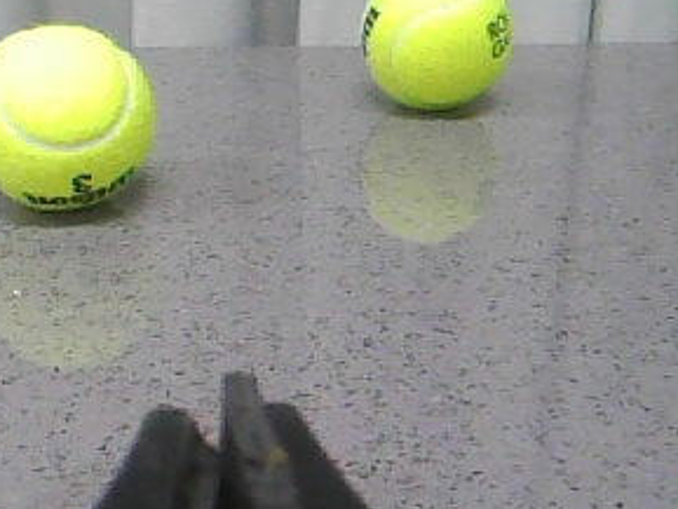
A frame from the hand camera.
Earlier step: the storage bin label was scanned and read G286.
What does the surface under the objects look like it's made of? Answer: Polished speckled stone or something similar
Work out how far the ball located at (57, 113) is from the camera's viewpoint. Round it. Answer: 39 centimeters.
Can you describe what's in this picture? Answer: Two yellow-green tennis balls sit on a shiny, speckled grey surface, with dark gripper fingers at the bottom and a pale, panelled backdrop behind.
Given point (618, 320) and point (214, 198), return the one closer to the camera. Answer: Point (618, 320).
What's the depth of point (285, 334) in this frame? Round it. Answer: 35 centimeters.
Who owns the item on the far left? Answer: The photo can't show who owns it.
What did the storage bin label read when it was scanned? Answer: The storage bin label read G286.
